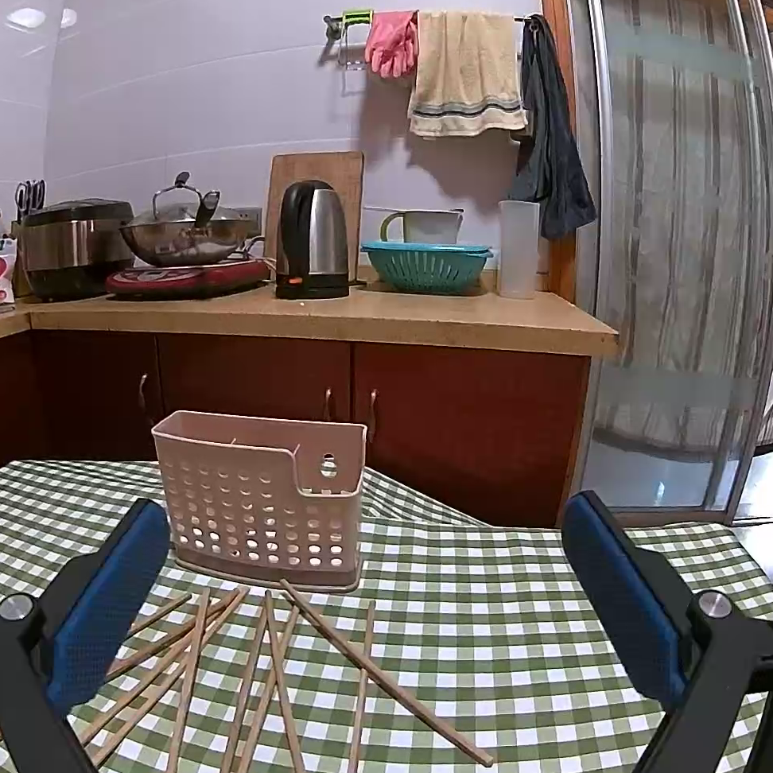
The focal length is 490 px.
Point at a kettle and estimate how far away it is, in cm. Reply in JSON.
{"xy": [312, 266], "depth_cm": 91.4}
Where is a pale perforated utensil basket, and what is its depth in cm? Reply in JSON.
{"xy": [260, 496], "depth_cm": 39.4}
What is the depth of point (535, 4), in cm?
101.7
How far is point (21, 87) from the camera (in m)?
1.196
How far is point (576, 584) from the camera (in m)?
0.411
